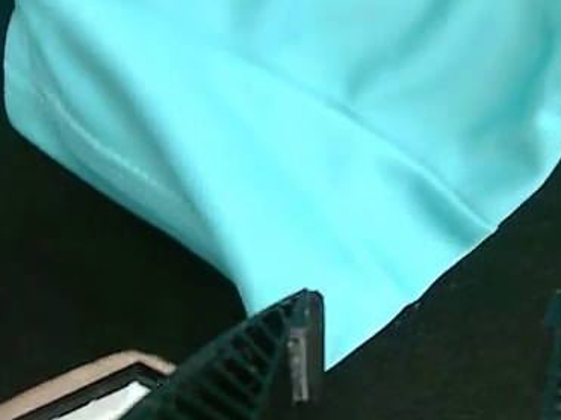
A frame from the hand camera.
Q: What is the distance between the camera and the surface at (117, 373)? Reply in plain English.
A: The depth at the surface at (117, 373) is 9.3 inches.
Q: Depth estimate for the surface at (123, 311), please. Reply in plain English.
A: The surface at (123, 311) lies at roughly 9.0 inches from the camera.
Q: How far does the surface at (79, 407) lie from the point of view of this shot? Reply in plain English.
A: From the viewpoint of this photo, the surface at (79, 407) is 9.4 inches away.
